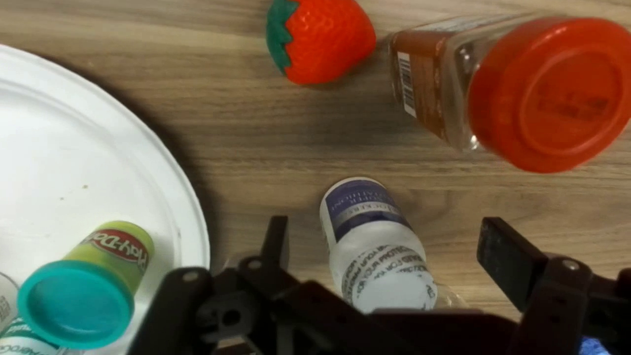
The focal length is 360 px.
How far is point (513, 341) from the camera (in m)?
0.075
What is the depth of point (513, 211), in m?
0.243
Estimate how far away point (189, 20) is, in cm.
18.0
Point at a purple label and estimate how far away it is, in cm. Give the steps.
Position in the image: (367, 209)
Opposite edges: (329, 214), (394, 202)
Size in pixels = √((394 - 329)² + (214 - 202)²) = 66 px
Real size ≈ 3.6 cm
Distance = focal length · real size / size in pixels = 360 · 3.6 / 66 = 19.6 cm
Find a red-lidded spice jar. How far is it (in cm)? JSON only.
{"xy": [547, 93], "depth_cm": 9.8}
